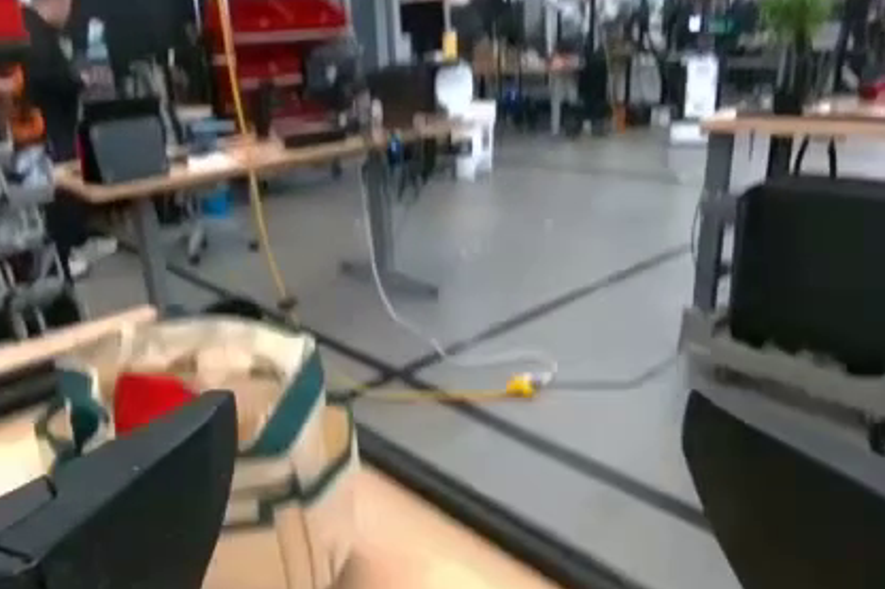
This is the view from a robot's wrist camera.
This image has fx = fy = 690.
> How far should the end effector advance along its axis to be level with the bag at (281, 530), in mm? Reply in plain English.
Roughly 199 mm ahead of the tips.
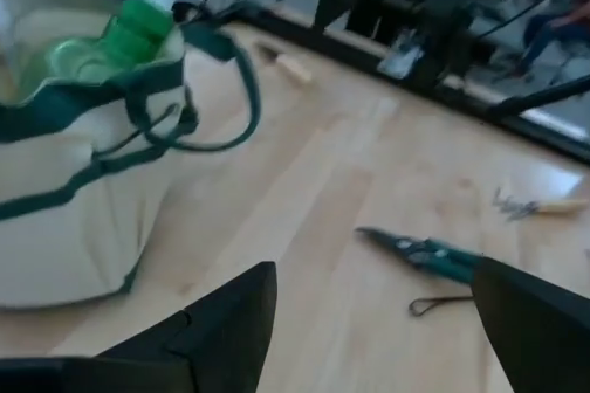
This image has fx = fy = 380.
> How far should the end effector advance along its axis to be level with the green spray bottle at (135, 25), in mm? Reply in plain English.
Roughly 175 mm ahead of the tips.
